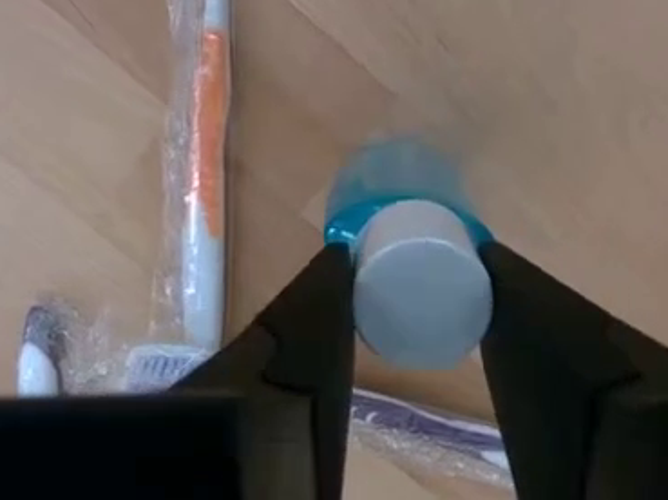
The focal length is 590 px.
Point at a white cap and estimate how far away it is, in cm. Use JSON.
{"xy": [422, 274], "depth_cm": 8.8}
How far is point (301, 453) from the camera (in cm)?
5.4
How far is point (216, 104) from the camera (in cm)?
17.3
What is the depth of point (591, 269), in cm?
17.9
